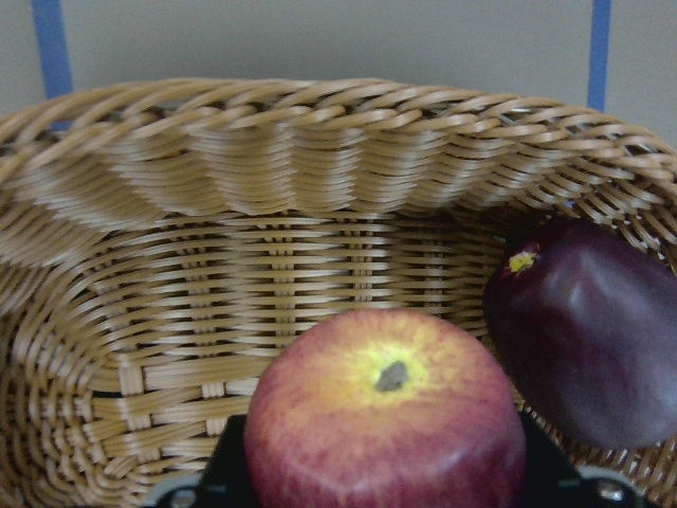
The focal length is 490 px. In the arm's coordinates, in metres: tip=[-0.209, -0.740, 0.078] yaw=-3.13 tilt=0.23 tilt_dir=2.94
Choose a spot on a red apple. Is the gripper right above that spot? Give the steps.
Red apple: pixel (384, 410)
Going straight down, the gripper lands at: (338, 367)
Offset right in the picture ≈ -0.007 m, after correcting for the viewing angle (in raw pixels, the point is right of the landing spot)
Offset up in the picture ≈ 0.023 m, after correcting for the viewing angle (in raw pixels, the point is below the landing spot)
Picture right, in the arm's axes = (cos(yaw), sin(yaw)) = (cos(-3.13), sin(-3.13)) = (-1.000, -0.012)
Picture up, in the arm's axes = (-sin(yaw), cos(yaw)) = (0.012, -1.000)
Move = offset right * picture right + offset up * picture up = -0.007 * (-1.000, -0.012) + 0.023 * (0.012, -1.000) = (0.007, -0.023) m
Goal = tip + move = (-0.209, -0.740) + (0.007, -0.023) = (-0.202, -0.763) m
Length of the move = sqrt(0.007^2 + (-0.023)^2) = 0.024 m
Lined up (within 0.02 m)? 0.024 >= 0.02, so no
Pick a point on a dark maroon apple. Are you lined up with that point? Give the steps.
Dark maroon apple: pixel (582, 306)
Going straight down, the gripper lands at: (338, 367)
Offset right in the picture ≈ 0.081 m
Offset up in the picture ≈ 0.035 m
Picture right, in the arm's axes = (cos(yaw), sin(yaw)) = (cos(-3.13), sin(-3.13)) = (-1.000, -0.012)
Picture up, in the arm's axes = (-sin(yaw), cos(yaw)) = (0.012, -1.000)
Move = offset right * picture right + offset up * picture up = 0.081 * (-1.000, -0.012) + 0.035 * (0.012, -1.000) = (-0.081, -0.036) m
Goal = tip + move = (-0.209, -0.740) + (-0.081, -0.036) = (-0.290, -0.776) m
Length of the move = sqrt((-0.081)^2 + (-0.036)^2) = 0.089 m
Lined up (within 0.02 m)? 0.089 >= 0.02, so no
